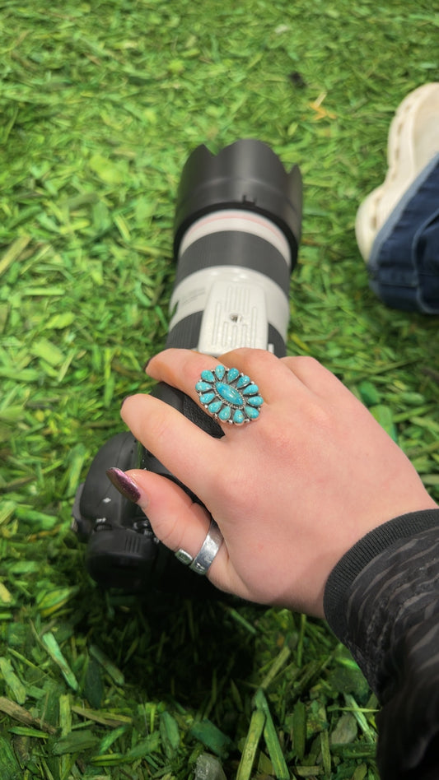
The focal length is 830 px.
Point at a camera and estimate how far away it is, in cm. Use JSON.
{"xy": [204, 320], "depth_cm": 48.9}
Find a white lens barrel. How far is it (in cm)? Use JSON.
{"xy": [231, 285], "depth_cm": 50.9}
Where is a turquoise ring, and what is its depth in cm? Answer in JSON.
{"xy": [229, 395], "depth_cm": 39.8}
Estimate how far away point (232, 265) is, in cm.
52.9
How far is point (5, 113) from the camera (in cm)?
73.5
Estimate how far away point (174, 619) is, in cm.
52.2
